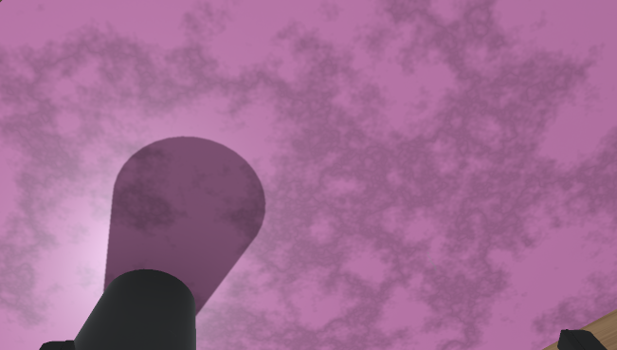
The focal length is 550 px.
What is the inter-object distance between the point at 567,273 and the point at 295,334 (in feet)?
0.471

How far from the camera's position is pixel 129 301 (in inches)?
9.51

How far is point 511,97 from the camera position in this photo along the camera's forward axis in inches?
9.44

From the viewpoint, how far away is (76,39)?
215mm

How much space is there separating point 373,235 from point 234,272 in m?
0.071

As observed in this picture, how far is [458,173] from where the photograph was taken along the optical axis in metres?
0.255

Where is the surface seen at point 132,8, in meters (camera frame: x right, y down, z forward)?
(-0.068, -0.065, 0.211)

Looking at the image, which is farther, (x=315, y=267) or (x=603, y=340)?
(x=603, y=340)

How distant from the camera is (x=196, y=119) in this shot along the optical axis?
23.4 cm

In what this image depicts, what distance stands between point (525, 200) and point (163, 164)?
16.9 centimetres

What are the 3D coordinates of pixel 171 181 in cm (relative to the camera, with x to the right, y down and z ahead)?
(-6.2, 0.3, 24.7)

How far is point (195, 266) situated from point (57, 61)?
4.44 inches

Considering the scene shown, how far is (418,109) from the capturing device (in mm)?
239

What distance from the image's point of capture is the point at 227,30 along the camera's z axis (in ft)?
0.714

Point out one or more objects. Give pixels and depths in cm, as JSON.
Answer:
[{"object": "cup", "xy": [138, 335], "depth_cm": 22.1}]

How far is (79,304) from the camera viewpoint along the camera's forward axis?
0.275 metres
